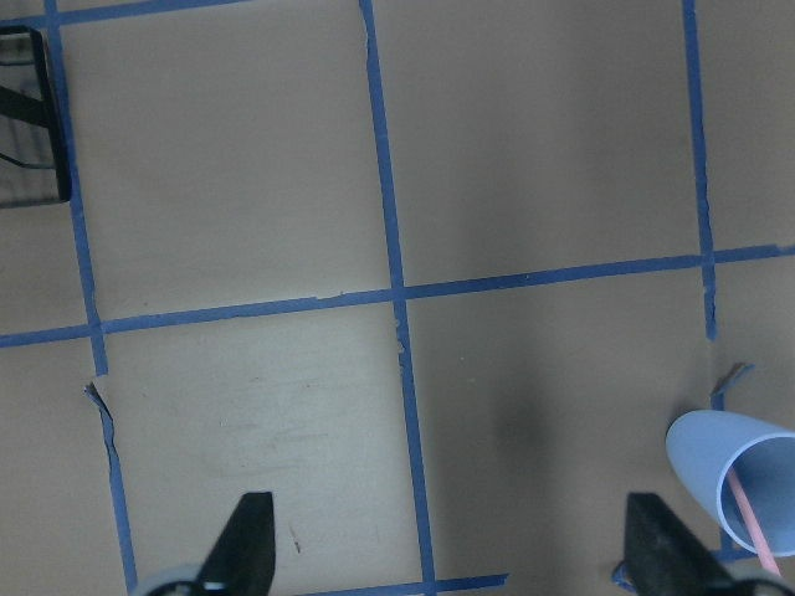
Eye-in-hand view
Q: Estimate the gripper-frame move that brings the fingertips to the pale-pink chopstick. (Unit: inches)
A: 8 inches to the right; 5 inches down; 7 inches forward.
